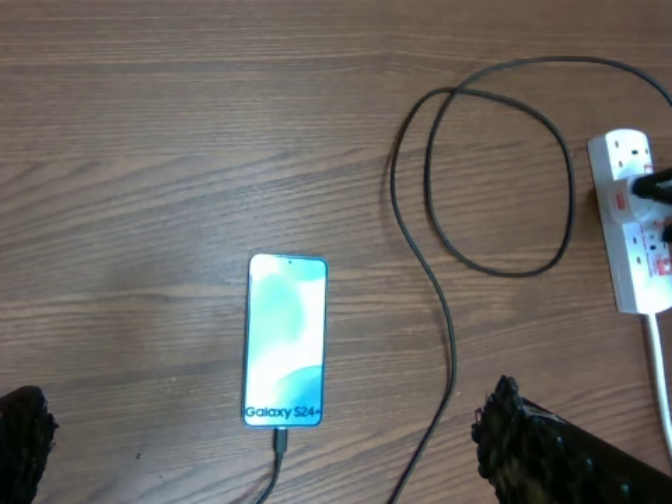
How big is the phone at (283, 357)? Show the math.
True size ≈ 15.7 cm
Endpoints: (281, 426), (288, 256)
Apparent size = √((288 − 281)² + (426 − 256)²) = 170 px
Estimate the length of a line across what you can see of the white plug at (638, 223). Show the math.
True size ≈ 20.7 cm
Endpoints: (621, 129), (654, 312)
Apparent size = √((654 − 621)² + (312 − 129)²) = 186 px
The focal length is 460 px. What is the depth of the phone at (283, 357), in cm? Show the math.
Depth = focal length × true size / apparent size = 460 × 15.7 / 170 = 42.5 cm
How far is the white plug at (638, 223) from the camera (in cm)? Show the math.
Depth = focal length × true size / apparent size = 460 × 20.7 / 186 = 51.2 cm
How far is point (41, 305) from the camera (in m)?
0.39
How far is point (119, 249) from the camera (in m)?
0.41
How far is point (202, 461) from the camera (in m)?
0.41
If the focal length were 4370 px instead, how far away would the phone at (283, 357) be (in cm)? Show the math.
Depth = focal length × true size / apparent size = 4370 × 15.7 / 170 = 403.6 cm
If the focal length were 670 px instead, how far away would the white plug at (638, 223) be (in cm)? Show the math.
Depth = focal length × true size / apparent size = 670 × 20.7 / 186 = 74.6 cm
